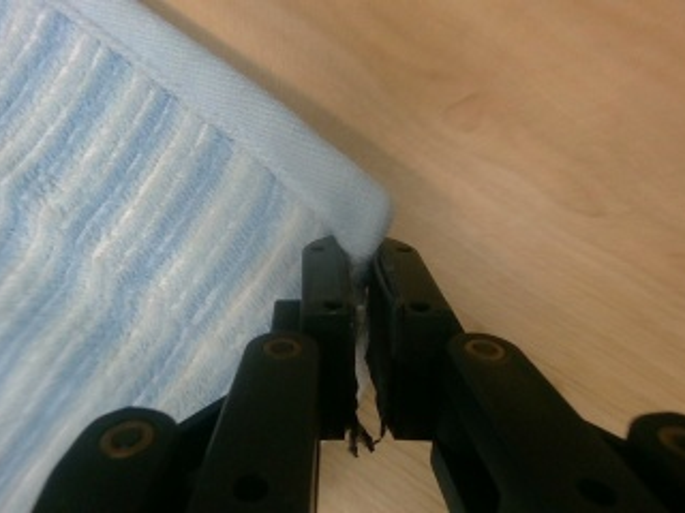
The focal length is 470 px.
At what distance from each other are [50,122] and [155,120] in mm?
28

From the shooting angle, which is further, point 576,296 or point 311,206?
point 576,296

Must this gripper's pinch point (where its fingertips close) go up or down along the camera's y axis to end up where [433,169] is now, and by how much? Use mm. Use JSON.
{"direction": "up", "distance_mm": 36}

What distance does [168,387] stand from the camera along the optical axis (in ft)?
0.407

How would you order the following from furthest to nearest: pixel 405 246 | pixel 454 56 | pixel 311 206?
pixel 454 56 → pixel 311 206 → pixel 405 246

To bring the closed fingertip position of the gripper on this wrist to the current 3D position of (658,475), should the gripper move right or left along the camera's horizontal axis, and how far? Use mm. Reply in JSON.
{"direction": "right", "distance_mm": 36}

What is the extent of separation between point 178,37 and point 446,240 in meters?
0.100

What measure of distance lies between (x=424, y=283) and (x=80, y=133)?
0.329ft

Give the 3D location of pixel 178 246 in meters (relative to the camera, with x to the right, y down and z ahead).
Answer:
(-0.046, -0.003, 0.126)

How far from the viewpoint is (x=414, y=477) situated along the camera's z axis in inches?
6.01

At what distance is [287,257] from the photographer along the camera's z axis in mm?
131

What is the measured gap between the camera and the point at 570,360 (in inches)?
6.30

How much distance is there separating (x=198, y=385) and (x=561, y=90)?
0.147 m

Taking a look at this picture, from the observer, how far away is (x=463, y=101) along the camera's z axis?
15.2 cm

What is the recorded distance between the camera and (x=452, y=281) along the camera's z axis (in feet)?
0.503

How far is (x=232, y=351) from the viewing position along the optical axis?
0.127 metres

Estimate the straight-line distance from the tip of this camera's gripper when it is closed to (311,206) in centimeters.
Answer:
3.0

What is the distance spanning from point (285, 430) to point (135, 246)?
0.285 ft

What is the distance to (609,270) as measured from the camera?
6.35 inches

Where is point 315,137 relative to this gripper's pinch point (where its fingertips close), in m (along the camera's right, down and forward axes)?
(-0.008, -0.041, 0.013)

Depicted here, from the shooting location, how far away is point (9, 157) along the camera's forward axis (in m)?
0.119

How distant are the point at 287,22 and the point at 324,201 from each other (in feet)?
0.202

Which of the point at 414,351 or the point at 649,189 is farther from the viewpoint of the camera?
the point at 649,189

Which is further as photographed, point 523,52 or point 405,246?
point 523,52

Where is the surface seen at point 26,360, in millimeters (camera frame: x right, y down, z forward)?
(-87, 29, 121)

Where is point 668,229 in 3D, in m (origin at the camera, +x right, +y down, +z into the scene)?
(0.110, -0.009, 0.164)

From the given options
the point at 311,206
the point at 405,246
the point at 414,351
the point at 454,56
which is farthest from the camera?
the point at 454,56
